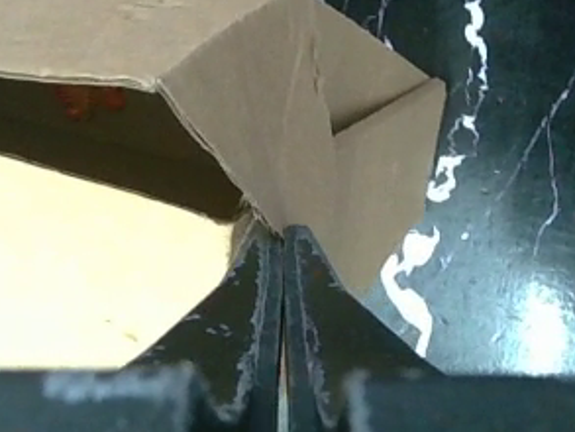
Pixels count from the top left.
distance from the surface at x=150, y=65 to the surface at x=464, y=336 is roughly 253 millimetres
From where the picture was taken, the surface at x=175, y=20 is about 145 millimetres away.
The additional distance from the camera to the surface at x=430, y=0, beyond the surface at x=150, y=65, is 196 millimetres.
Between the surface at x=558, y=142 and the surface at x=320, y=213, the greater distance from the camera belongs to the surface at x=558, y=142.
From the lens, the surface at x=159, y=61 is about 125 millimetres away.
